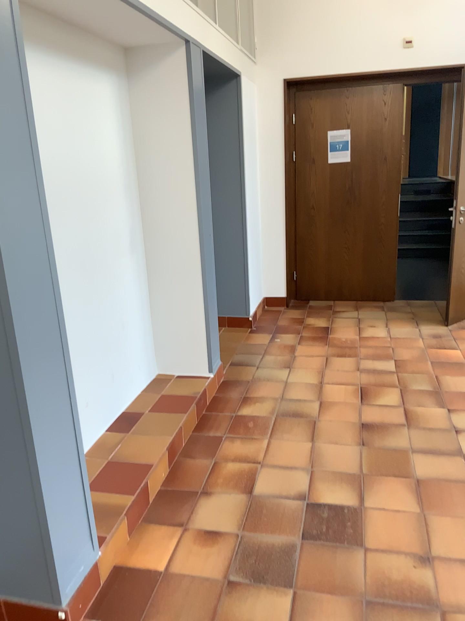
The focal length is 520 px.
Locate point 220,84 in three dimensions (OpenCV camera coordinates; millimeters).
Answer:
(-94, -1853, 4375)

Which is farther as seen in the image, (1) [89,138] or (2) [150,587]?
(1) [89,138]

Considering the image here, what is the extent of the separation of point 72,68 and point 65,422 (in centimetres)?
171

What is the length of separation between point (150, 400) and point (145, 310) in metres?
0.59

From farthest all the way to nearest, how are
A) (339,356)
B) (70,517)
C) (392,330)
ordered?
(392,330) → (339,356) → (70,517)

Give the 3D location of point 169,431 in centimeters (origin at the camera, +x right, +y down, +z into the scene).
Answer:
(-33, 68, 276)

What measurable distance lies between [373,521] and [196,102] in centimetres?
243

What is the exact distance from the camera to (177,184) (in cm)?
318

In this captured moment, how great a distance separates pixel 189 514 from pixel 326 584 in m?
0.68

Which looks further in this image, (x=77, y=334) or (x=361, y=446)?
(x=361, y=446)

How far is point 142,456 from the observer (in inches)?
100

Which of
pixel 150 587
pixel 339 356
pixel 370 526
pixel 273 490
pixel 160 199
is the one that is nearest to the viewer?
pixel 150 587

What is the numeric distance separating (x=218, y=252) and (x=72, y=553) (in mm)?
3158

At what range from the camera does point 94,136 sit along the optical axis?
269cm

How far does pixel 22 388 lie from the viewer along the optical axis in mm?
1523

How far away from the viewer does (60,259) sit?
2361 millimetres

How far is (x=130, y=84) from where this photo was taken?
3053mm

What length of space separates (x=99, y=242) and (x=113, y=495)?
50.2 inches

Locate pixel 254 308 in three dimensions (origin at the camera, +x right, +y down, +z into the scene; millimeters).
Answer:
(218, 42, 4934)

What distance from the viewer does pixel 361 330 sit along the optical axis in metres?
4.60

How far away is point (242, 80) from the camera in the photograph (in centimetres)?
433

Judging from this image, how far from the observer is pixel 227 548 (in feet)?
6.77

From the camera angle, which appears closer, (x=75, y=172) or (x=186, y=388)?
(x=75, y=172)
